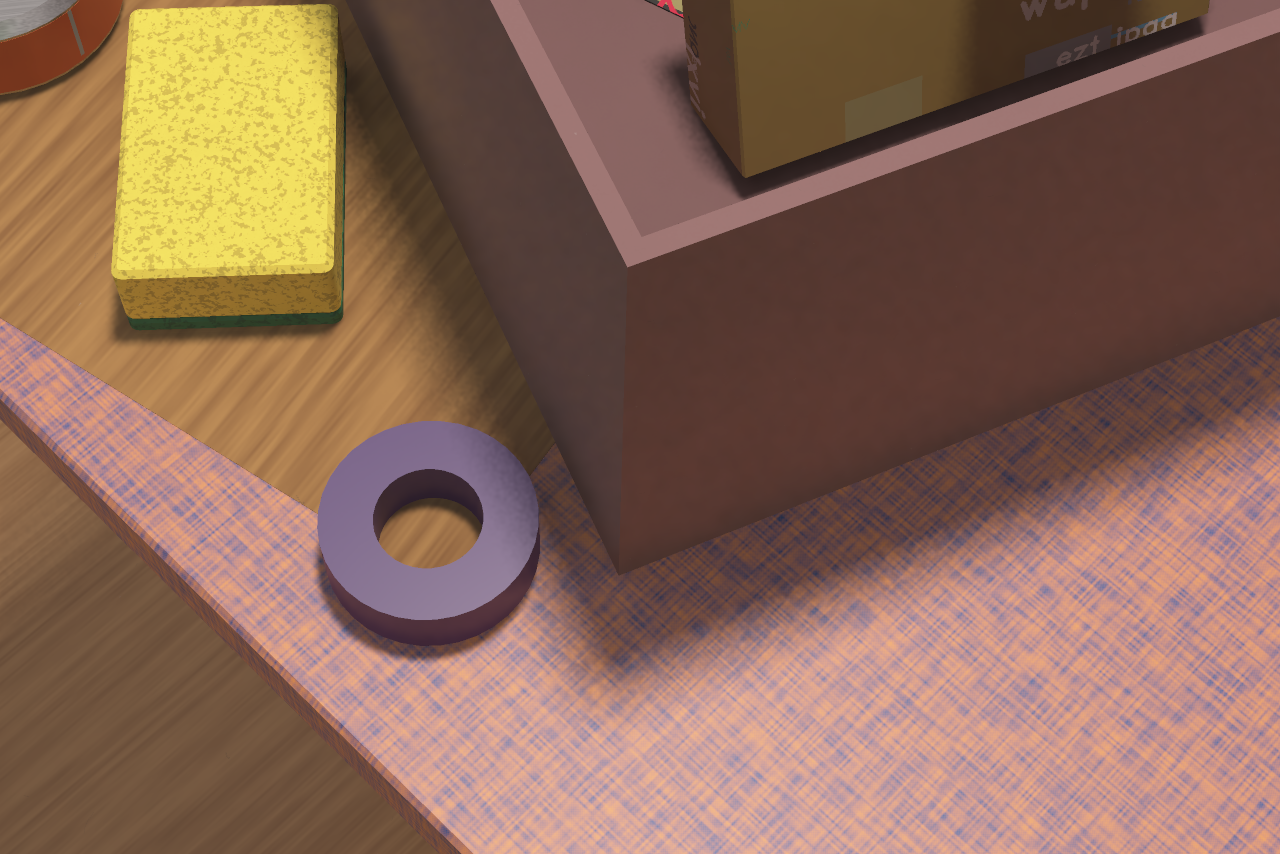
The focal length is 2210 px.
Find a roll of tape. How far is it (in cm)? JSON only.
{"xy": [412, 477], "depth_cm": 65.1}
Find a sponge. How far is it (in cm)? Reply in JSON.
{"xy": [232, 168], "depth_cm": 68.1}
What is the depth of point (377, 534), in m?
0.654
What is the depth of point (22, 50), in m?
0.712
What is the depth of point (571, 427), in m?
0.641
